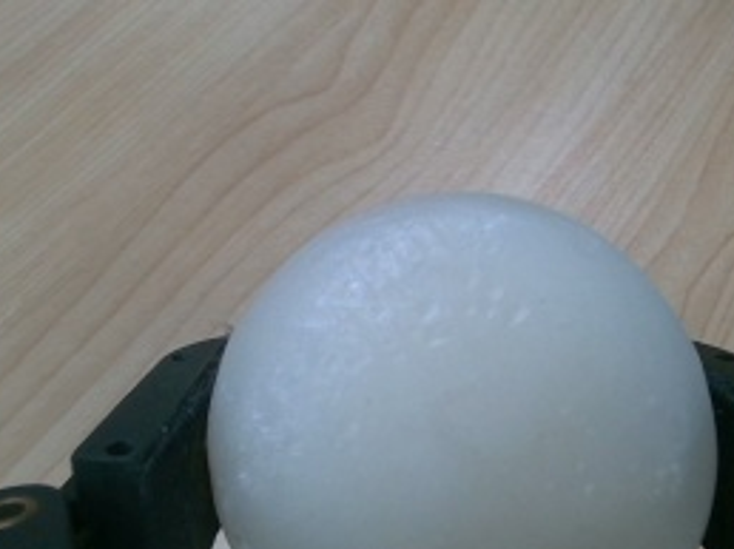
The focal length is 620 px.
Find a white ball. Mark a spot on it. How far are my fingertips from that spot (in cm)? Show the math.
Where the fingertips would meet: pixel (431, 382), depth ≈ 11.4 cm
White ball: pixel (465, 462), depth ≈ 6.8 cm
Forward = object depth - fingertip depth = 6.8 - 11.4 = -4.6 cm
Right of the fingertips ≈ 0.0 cm
Down from the fingertips ≈ 0.6 cm
Total distance = sqrt(forward^2 + right^2 + down^2) = sqrt((-4.6)^2 + 0.0^2 + 0.6^2) = 4.6 cm
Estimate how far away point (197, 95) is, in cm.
19.4
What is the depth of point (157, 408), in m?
0.077
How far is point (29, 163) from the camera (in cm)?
19.1
